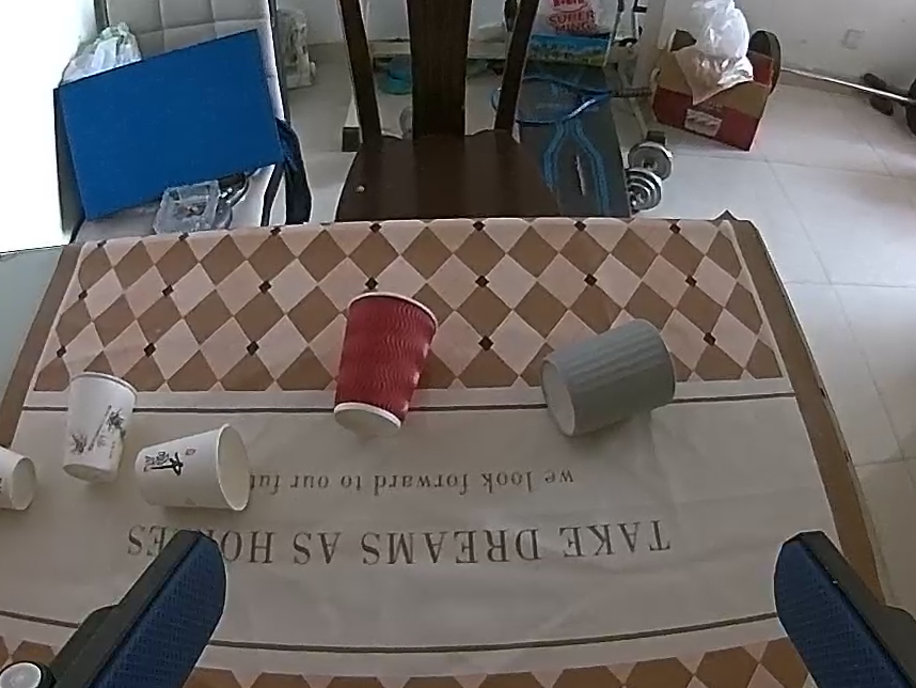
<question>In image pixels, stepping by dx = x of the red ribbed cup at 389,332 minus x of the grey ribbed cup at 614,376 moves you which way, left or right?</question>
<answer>left</answer>
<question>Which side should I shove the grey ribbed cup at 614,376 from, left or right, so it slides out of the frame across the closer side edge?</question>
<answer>left</answer>
